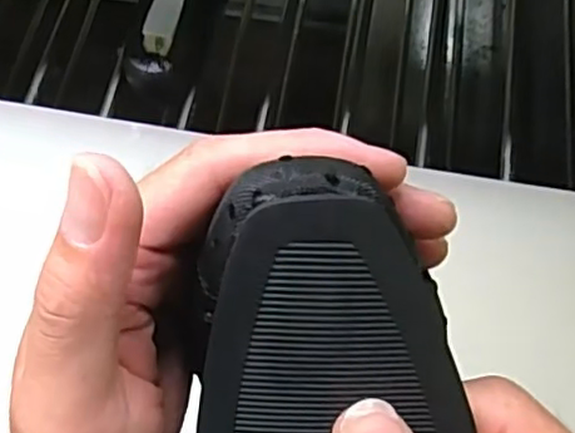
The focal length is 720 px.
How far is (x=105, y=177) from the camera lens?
15.6 centimetres

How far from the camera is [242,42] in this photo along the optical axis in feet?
2.849

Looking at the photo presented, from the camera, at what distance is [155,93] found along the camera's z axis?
56.8cm

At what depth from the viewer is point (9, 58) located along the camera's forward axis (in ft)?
2.698

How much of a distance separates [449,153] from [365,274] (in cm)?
65.3

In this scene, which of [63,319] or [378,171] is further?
[378,171]

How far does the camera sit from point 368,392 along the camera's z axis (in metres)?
0.200

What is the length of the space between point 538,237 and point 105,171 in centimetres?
38.2

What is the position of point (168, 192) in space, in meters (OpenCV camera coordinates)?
(-0.033, -0.007, 0.196)

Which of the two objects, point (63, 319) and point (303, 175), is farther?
point (303, 175)

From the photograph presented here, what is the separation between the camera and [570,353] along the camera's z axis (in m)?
0.457

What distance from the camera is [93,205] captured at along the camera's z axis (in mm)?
157

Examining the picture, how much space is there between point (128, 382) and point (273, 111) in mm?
667

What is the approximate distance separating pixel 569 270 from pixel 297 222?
339 mm

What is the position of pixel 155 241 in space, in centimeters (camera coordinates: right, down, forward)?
(-3.7, 0.7, 19.6)

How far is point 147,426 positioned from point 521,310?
33.1 centimetres

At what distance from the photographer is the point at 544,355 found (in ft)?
1.511

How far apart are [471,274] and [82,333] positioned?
35.7cm

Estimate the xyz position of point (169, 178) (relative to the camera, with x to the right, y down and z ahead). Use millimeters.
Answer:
(-33, -10, 198)

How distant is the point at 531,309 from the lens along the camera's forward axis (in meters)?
0.467
